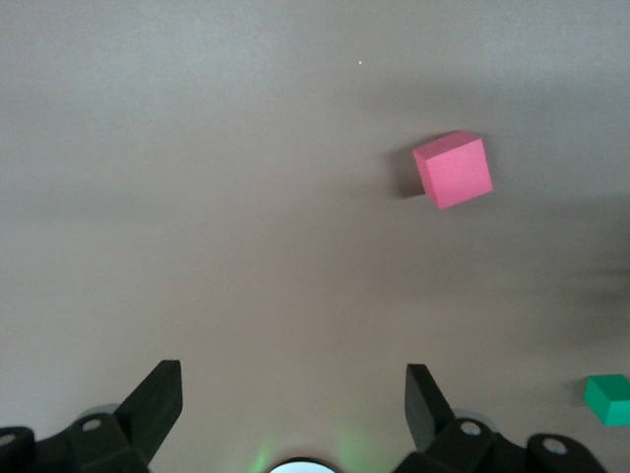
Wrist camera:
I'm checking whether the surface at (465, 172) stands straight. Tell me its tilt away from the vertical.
Approx. 89°

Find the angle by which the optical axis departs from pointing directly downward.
Approx. 23°

